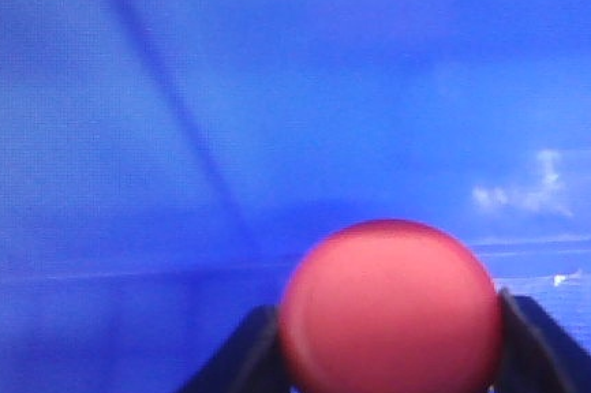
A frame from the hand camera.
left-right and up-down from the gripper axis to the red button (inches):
left: 0.0 and up: 0.6
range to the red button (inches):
4.0
